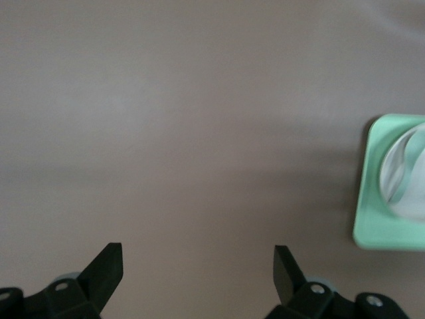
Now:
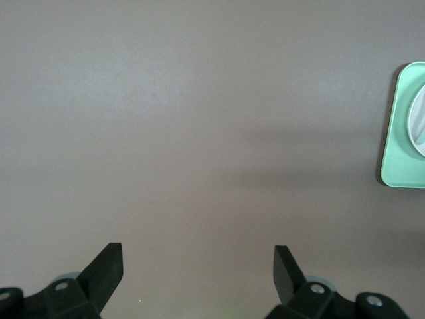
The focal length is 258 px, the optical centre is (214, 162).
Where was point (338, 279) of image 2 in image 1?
out of view
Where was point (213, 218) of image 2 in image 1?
[169, 277]
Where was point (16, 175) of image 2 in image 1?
out of view
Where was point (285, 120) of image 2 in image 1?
[247, 174]
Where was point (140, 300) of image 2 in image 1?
out of view
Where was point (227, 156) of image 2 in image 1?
[183, 212]
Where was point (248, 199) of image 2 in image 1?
[207, 257]
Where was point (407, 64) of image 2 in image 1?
[379, 116]
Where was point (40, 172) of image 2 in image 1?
out of view
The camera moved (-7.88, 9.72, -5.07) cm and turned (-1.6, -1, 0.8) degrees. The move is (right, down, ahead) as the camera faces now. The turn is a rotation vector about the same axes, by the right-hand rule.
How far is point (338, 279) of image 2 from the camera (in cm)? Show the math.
Match in image 1: out of view, so can't triangulate
Depth ~ 62.5 cm
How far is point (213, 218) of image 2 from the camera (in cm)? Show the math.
Match in image 1: (169, 277)
Lens distortion: small
Corrected for the turn = (169, 277) rotated by (1.6, 1, -0.8) degrees = (176, 269)
Disparity in y = 269 - 218 = 51 px
Pixels from centre = 269 - 162 = 107 px
Depth = (focal length * move down - pixels from centre * move ahead) / disparity = (258 * 9.72 - 107 * (-5.07)) / 51 = (2507.76 - (-542.49)) / 51 = 3050.25 / 51 = 59.8 cm
